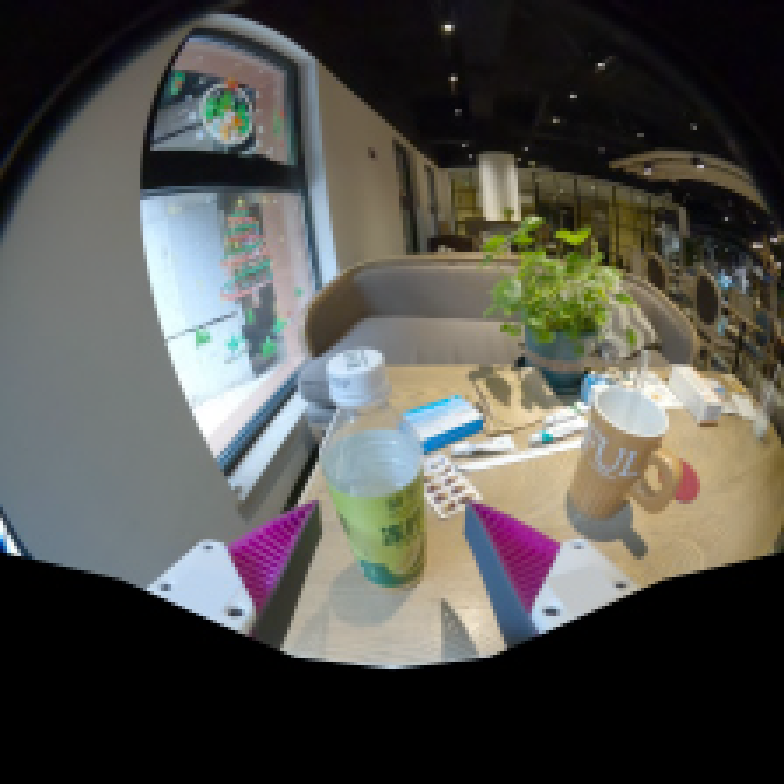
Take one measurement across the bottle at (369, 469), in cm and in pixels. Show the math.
Real size ≈ 5.5 cm
Edge pixels: (324, 471), (421, 467)
Size in the image = √((421 - 324)² + (471 - 467)²) = 97 px
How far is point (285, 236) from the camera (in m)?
1.355
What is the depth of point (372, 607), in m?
0.223
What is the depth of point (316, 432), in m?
1.300
